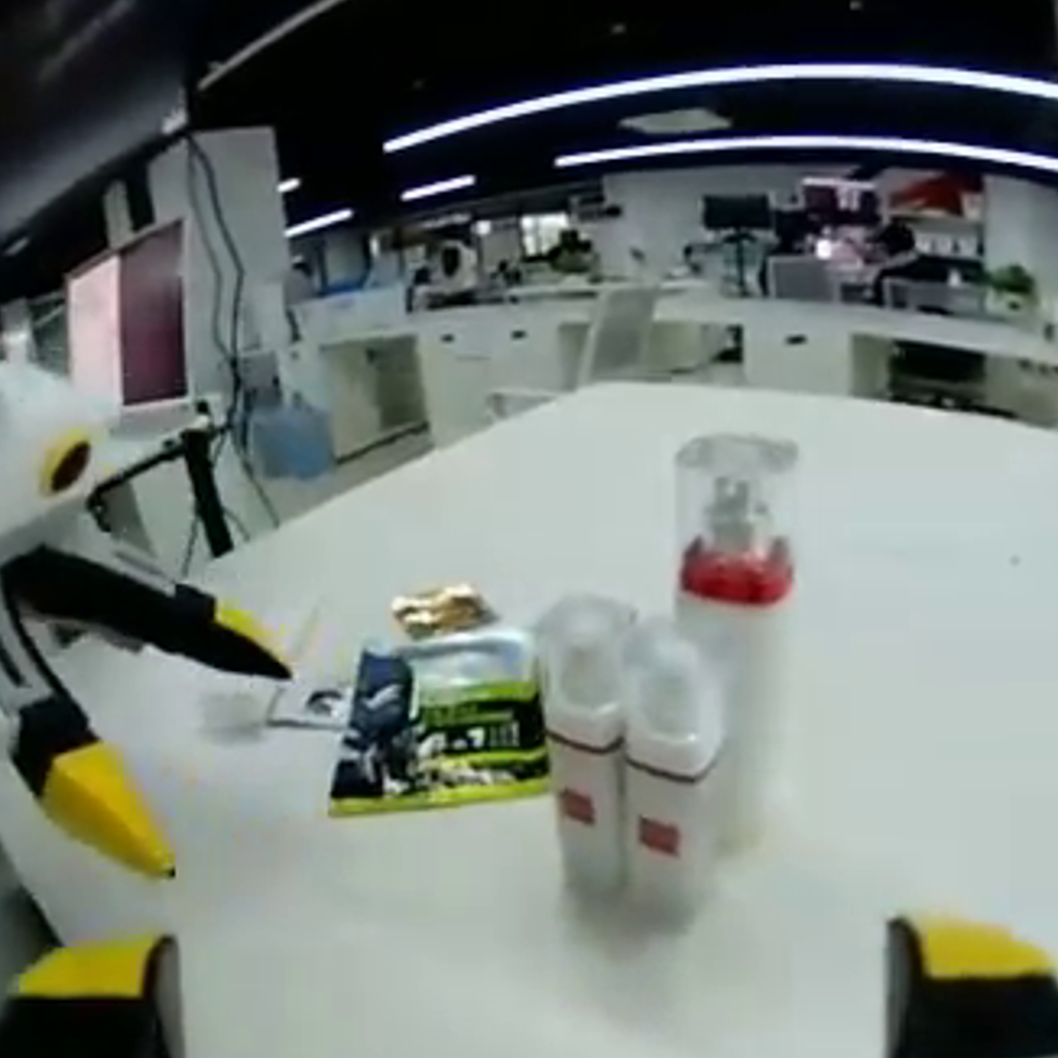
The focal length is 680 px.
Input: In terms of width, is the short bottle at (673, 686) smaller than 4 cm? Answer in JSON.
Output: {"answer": true}
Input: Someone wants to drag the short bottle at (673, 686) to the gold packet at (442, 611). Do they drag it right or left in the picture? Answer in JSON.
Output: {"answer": "left"}
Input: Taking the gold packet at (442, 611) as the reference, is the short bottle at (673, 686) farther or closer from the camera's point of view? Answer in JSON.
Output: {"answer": "closer"}
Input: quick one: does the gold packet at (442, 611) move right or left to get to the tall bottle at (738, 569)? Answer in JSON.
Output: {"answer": "right"}
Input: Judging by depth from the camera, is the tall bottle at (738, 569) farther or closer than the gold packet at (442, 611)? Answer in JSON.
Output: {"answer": "closer"}
